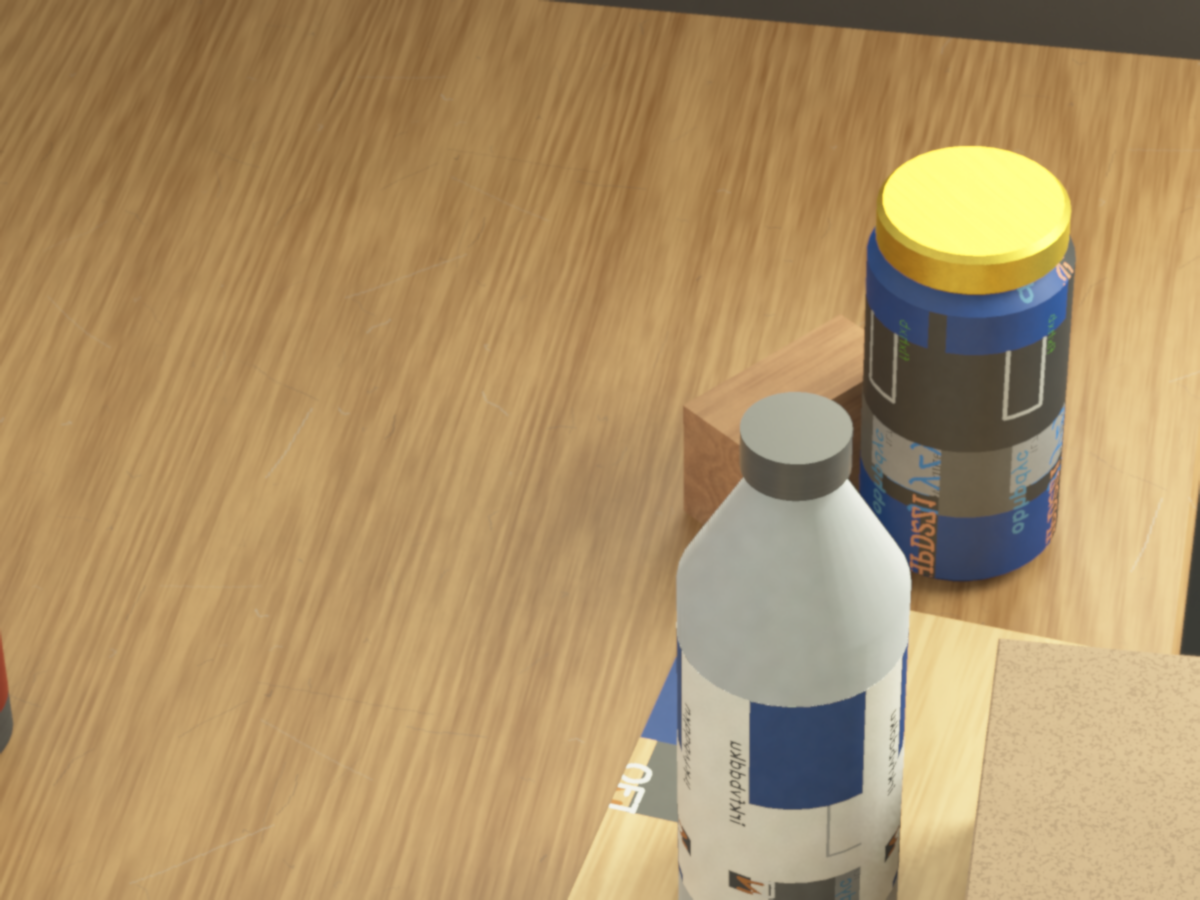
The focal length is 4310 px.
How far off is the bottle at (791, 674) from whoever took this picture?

around 1.16 m

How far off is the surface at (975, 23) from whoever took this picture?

around 1.59 m

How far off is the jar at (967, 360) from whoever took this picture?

around 1.30 m

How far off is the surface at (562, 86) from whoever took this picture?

around 1.58 m

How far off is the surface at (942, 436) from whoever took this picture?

around 1.32 m

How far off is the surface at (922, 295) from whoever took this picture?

around 1.30 m

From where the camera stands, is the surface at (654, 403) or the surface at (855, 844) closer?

the surface at (855, 844)

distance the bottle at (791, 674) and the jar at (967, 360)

around 0.18 m

